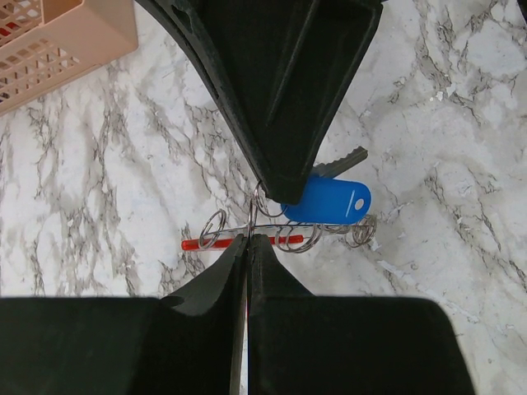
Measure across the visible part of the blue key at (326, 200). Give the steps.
Real size ≈ 2.0 cm
Edges: (324, 223), (328, 178)
Size in the image = √((328 − 324)² + (223 − 178)²) = 45 px
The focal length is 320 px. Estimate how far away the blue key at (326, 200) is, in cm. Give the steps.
Depth = focal length × real size / size in the image = 320 × 2.0 / 45 = 14.2 cm
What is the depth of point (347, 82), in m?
0.118
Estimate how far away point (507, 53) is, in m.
0.291
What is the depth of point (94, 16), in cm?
37.2
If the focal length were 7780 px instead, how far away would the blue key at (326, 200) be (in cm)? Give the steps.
Depth = focal length × real size / size in the image = 7780 × 2.0 / 45 = 345.8 cm
